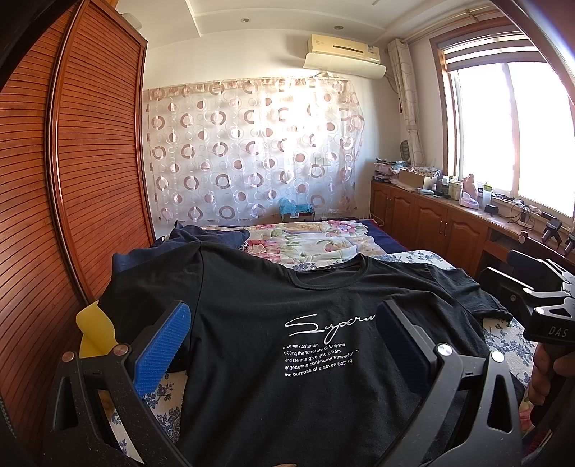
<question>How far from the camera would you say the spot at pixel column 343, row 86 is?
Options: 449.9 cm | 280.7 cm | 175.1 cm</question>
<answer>175.1 cm</answer>
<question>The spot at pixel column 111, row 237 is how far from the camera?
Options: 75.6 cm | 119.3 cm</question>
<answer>75.6 cm</answer>
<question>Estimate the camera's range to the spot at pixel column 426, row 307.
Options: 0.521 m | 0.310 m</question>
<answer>0.310 m</answer>
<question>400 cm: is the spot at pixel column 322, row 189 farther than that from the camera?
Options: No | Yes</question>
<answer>No</answer>
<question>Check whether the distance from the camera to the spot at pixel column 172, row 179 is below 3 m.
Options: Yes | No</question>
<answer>Yes</answer>
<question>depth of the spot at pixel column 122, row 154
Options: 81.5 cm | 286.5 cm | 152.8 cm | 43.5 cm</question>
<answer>81.5 cm</answer>
